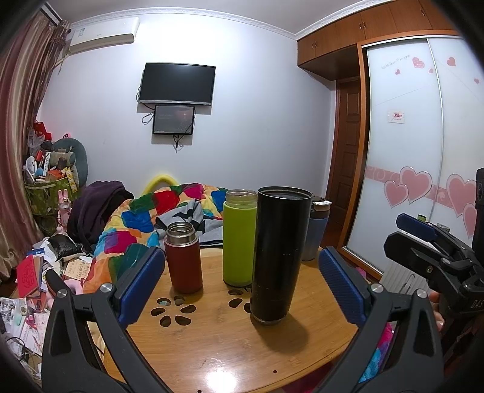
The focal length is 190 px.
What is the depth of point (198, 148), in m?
1.840
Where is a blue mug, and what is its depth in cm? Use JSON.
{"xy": [316, 233], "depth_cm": 39.2}
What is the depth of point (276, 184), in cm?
229.0
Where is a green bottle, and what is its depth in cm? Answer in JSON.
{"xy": [239, 239], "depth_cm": 30.4}
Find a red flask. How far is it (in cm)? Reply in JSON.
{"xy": [184, 257], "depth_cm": 27.5}
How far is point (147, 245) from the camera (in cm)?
65.8
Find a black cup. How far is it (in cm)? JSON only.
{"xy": [279, 254], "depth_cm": 19.6}
